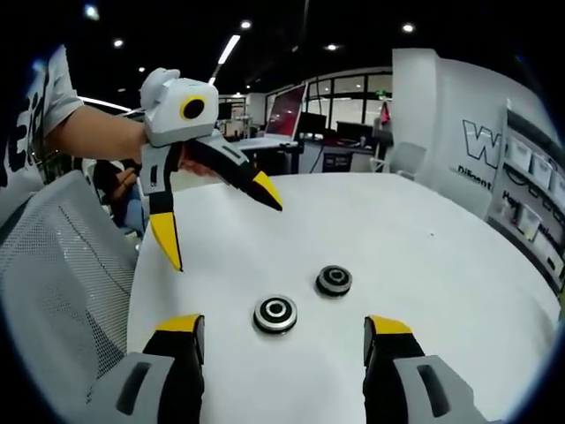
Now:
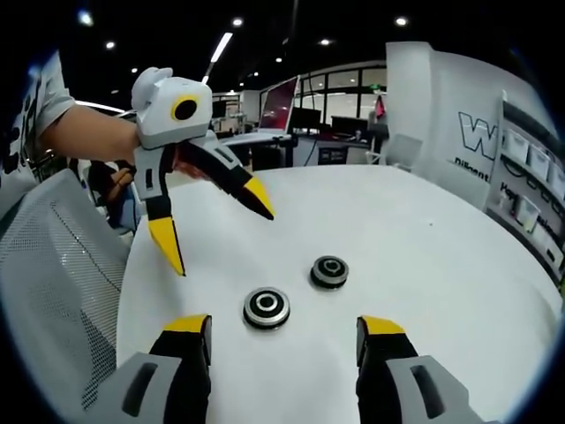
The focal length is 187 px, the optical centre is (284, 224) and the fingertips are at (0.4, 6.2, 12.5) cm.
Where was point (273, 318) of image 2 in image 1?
[281, 323]
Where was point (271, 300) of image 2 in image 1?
[280, 307]
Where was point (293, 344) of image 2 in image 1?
[298, 348]
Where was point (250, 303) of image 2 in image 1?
[260, 309]
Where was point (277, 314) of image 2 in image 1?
[285, 320]
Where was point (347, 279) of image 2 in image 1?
[350, 288]
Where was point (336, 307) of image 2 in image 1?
[340, 314]
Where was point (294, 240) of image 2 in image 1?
[299, 248]
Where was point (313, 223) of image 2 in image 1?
[318, 231]
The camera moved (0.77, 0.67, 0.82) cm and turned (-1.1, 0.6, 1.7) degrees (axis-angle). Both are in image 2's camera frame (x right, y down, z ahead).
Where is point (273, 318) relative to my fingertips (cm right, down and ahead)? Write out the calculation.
Match in image 1: (281, 323)
Lens distortion: small
Without the rotation = (281, 323) rotated by (1.1, -0.6, -1.7) degrees = (282, 319)
Parallax in x = 282 - 273 = 9 px, too small to triangulate
Depth ≈ 14.8 cm
Right of the camera ≈ -1.0 cm
Down from the camera ≈ 8.1 cm
Offset = (right, down, depth) - fingertips = (-1.0, 8.1, 14.8) - (0.4, 6.2, 12.5) = (-1.4, 1.9, 2.3) cm
Between the fingers? no
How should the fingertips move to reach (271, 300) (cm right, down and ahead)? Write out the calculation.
Match in image 1: (280, 307)
Lens distortion: small
Without the rotation = (280, 307) rotated by (1.1, -0.6, -1.7) degrees = (280, 303)
Parallax in x = 280 - 271 = 9 px, too small to triangulate
Depth ≈ 16.1 cm
Right of the camera ≈ -1.2 cm
Down from the camera ≈ 7.0 cm
Offset = (right, down, depth) - fingertips = (-1.2, 7.0, 16.1) - (0.4, 6.2, 12.5) = (-1.6, 0.8, 3.6) cm
Between the fingers? no
